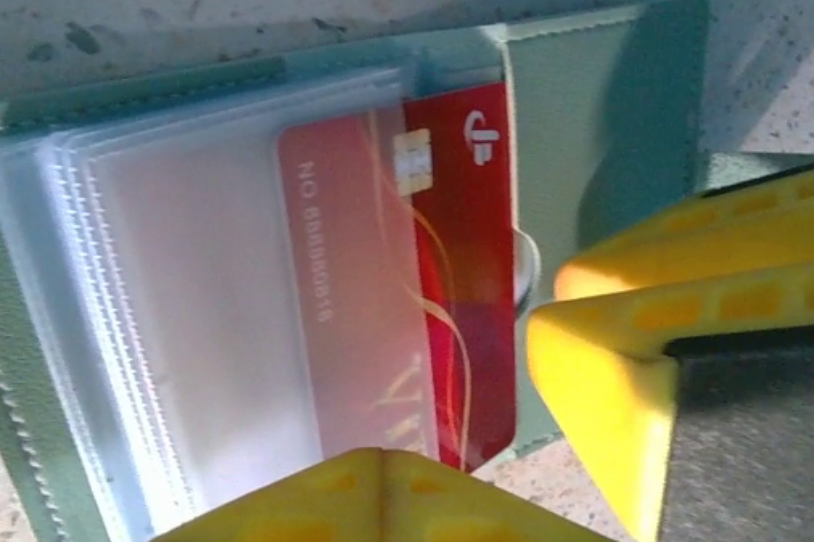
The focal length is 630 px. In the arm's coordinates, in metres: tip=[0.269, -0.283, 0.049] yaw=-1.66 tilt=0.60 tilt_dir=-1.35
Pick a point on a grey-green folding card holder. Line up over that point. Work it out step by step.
Grey-green folding card holder: at (604, 82)
Going straight down, the gripper lands at: (310, 412)
Offset right in the picture ~ 0.072 m
Offset up in the picture ~ 0.056 m
Picture right, in the arm's axes = (cos(yaw), sin(yaw)) = (cos(-1.66), sin(-1.66)) = (-0.089, -0.996)
Picture up, in the arm's axes = (-sin(yaw), cos(yaw)) = (0.996, -0.089)
Move = offset right * picture right + offset up * picture up = 0.072 * (-0.089, -0.996) + 0.056 * (0.996, -0.089) = (0.049, -0.077) m
New position = tip + move = (0.269, -0.283) + (0.049, -0.077) = (0.318, -0.360) m
Length of the move = sqrt(0.049**2 + (-0.077)**2) = 0.091 m
Lined up already (within 0.02 m)? 0.091 >= 0.02, so no
